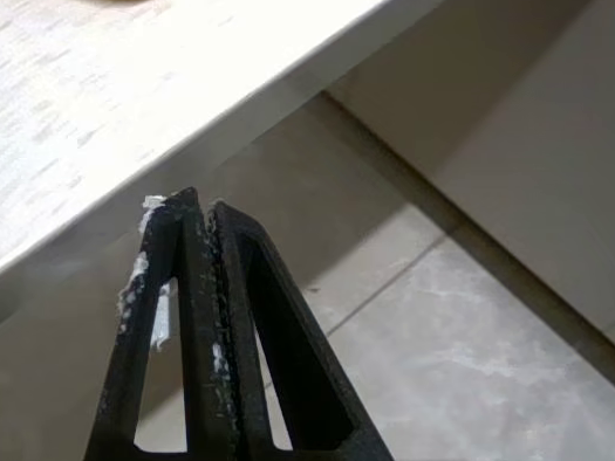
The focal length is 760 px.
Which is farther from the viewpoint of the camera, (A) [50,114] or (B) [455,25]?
(B) [455,25]

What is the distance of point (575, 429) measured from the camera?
3.794 feet

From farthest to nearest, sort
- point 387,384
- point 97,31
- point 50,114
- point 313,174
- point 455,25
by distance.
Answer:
point 313,174 → point 387,384 → point 455,25 → point 97,31 → point 50,114

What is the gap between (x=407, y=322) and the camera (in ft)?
3.884

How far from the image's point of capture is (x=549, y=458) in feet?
3.710

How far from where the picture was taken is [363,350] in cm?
115.1

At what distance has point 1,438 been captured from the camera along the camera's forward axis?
986mm

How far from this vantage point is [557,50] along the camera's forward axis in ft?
2.943

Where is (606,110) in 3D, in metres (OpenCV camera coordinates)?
(0.307, -0.127, 0.902)

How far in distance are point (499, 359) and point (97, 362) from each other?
1.900 ft

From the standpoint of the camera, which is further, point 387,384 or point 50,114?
point 387,384

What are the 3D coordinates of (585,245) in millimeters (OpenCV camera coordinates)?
(335, 19, 1051)

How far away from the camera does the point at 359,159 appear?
1.297m

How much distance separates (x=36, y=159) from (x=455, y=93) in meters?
0.852

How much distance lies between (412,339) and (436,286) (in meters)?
0.097

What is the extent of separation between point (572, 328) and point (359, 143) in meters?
0.423

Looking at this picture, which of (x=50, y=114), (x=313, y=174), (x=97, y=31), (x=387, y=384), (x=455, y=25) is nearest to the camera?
(x=50, y=114)

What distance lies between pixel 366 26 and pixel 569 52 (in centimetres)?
62.5

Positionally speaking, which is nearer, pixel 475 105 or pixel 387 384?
pixel 475 105

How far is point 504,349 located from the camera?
1.192 metres

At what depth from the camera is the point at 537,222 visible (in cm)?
109.0

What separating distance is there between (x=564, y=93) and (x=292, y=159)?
1.523 ft

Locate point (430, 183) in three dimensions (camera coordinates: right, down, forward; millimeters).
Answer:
(187, -76, 1298)
